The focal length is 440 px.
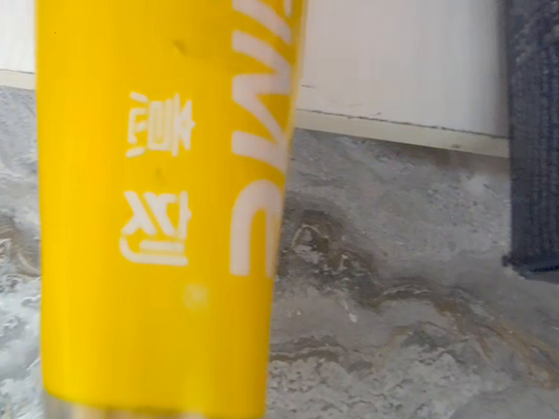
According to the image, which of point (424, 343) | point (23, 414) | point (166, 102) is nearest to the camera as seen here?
point (166, 102)

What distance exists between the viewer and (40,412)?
0.077 meters

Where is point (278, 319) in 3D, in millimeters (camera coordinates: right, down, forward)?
(-4, 48, 223)

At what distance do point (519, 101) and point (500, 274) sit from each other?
0.313ft

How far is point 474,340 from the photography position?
23.8 cm

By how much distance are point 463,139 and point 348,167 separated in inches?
2.52

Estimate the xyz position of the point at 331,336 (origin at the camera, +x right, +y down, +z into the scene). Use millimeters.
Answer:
(20, 54, 226)

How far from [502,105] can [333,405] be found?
0.134 metres

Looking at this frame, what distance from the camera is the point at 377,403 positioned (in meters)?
0.224

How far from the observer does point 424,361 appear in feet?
0.761

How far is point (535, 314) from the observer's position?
245 mm

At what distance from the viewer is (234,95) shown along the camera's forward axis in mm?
60

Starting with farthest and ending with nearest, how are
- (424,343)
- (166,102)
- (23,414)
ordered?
(424,343)
(23,414)
(166,102)

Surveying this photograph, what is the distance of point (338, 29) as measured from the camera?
18.5 centimetres

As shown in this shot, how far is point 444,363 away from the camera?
0.766 feet

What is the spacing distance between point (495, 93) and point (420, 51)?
29 mm

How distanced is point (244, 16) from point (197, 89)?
0.014 meters

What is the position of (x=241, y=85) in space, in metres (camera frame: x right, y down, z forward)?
(-0.005, -0.016, 0.061)

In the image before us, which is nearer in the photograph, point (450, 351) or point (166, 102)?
point (166, 102)

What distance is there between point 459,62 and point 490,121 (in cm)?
2.4

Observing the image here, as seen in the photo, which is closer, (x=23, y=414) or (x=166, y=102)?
(x=166, y=102)

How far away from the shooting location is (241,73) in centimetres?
6.1
